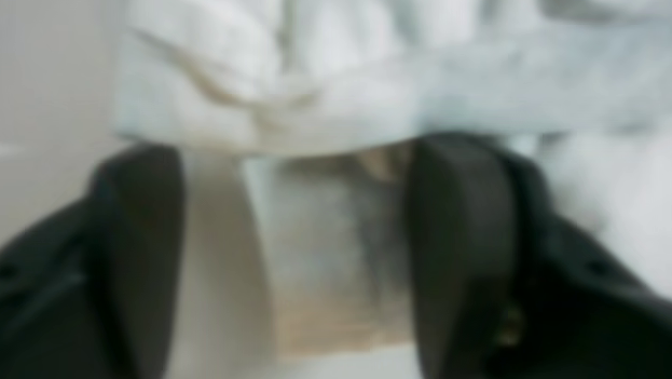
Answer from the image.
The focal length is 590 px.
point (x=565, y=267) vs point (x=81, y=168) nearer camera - Point (x=565, y=267)
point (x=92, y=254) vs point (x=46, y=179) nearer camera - Point (x=92, y=254)
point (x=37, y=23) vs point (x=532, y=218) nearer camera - Point (x=532, y=218)
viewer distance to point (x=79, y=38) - 11.0 centimeters
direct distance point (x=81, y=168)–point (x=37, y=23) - 2.9 centimeters
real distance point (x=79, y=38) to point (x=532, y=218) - 8.7 centimeters
